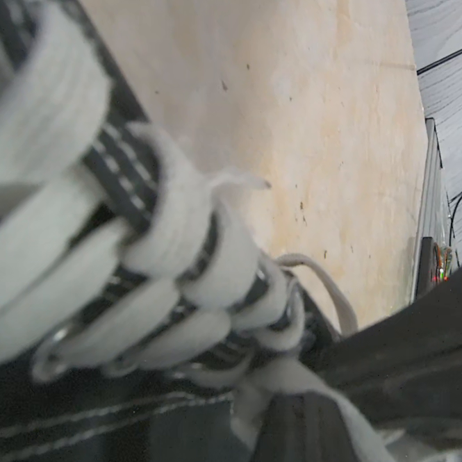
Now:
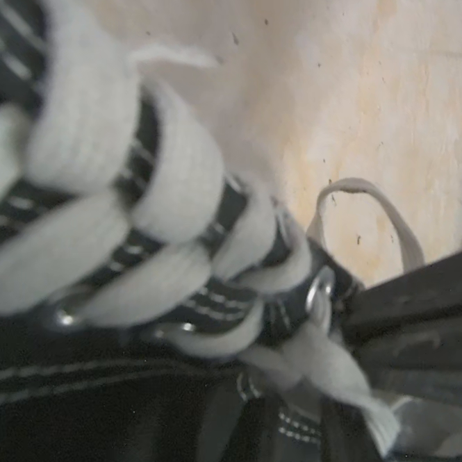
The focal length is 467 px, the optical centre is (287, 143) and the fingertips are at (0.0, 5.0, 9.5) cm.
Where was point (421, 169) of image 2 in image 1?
[374, 181]
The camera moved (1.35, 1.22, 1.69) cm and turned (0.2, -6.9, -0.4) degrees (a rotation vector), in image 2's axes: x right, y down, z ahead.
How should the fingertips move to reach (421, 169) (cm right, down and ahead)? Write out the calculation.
In image 1: (374, 181)
Lens distortion: small
Corrected for the turn = (374, 181) rotated by (-0.2, 6.9, 0.4) degrees = (434, 185)
Shift in y = 185 - 169 = 16 px
Pixels from centre = 185 - 143 = 42 px
Depth = (focal length * move down - pixels from centre * move ahead) / shift = (467 * 1.22 - 42 * 1.69) / 16 = (569.74 - 70.98) / 16 = 498.76 / 16 = 31.2 cm
Right of the camera = (x - centre x) * depth / focal length = (421 - 287) * 31.2 / 467 = 9.0 cm
Down from the camera = (y - centre y) * depth / focal length = (169 - 143) * 31.2 / 467 = 1.7 cm
Offset = (right, down, depth) - fingertips = (9.0, 1.7, 31.2) - (0.0, 5.0, 9.5) = (9.0, -3.3, 21.7) cm
Is that point where the fingertips would close? no
